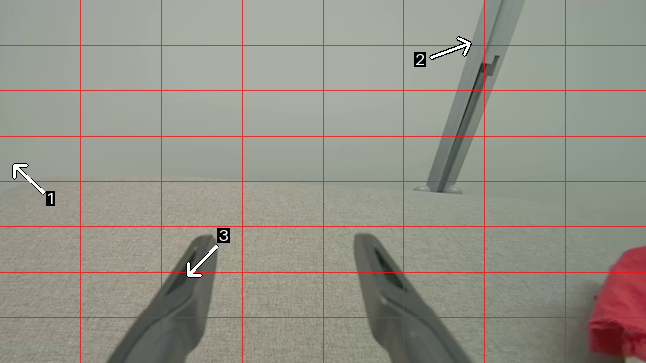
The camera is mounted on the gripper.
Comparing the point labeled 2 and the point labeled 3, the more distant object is the point labeled 2.
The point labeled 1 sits 68.2 centimeters from the camera.
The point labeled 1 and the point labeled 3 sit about 86.8 centimeters from each other.
